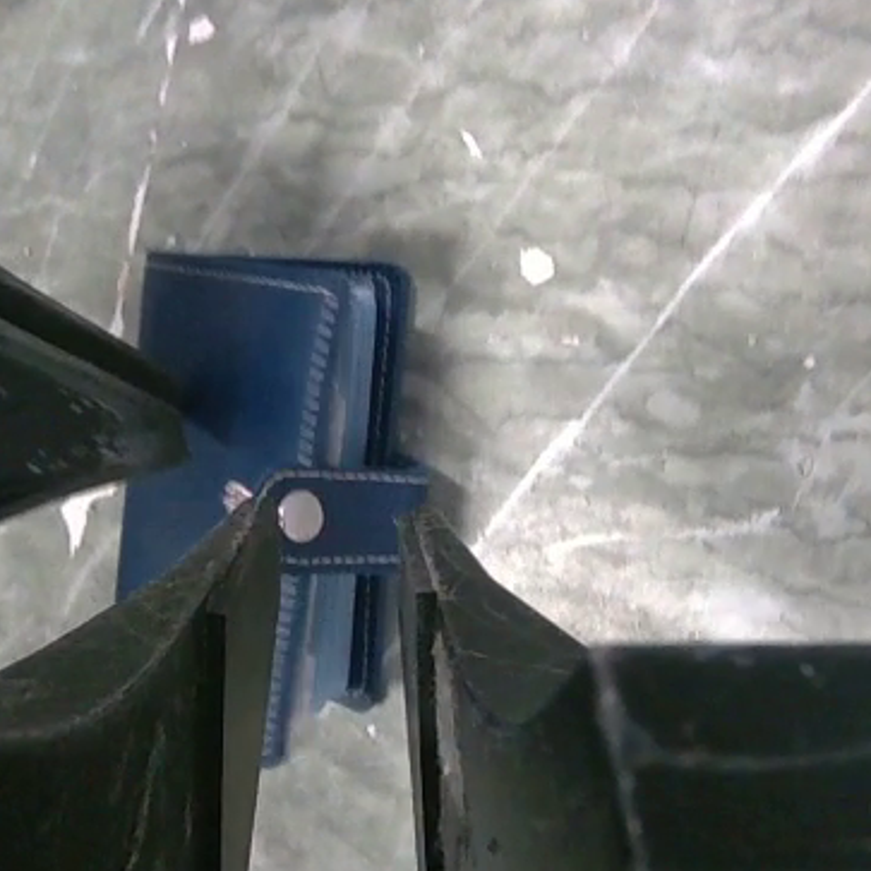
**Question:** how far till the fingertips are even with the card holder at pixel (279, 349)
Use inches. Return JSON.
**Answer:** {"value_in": 2.0}

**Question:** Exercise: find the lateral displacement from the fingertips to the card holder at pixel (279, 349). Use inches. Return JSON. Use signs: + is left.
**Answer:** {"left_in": 0.7}

